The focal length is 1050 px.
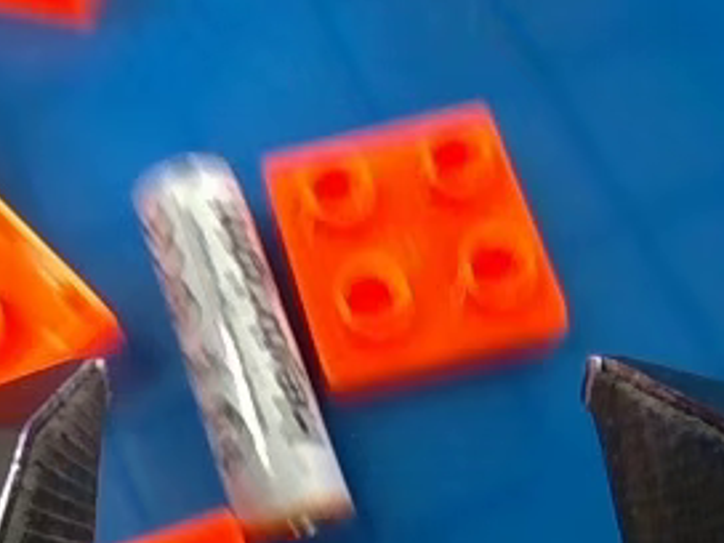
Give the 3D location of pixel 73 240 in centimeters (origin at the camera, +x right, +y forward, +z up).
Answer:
(-4.2, 14.7, 0.4)

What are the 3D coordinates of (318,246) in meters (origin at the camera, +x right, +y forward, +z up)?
(-0.006, 0.139, 0.003)

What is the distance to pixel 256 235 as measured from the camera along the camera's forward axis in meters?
0.14

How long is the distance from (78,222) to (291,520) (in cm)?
5.5

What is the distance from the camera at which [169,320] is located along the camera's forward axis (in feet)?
0.47

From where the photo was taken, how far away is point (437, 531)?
13.6 centimetres

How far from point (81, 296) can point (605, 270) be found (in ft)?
0.24

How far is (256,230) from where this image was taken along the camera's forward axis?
151 mm

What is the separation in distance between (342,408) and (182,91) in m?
0.06

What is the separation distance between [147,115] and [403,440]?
0.202 feet

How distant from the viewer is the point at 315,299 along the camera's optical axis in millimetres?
137

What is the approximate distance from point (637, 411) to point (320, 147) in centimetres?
7.4

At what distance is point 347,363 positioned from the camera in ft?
0.44

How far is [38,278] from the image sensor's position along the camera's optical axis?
0.434 feet

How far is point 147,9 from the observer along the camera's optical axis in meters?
0.16

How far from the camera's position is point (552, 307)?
0.14 m

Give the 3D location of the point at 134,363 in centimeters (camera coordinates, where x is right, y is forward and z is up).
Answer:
(-3.1, 14.1, -1.3)
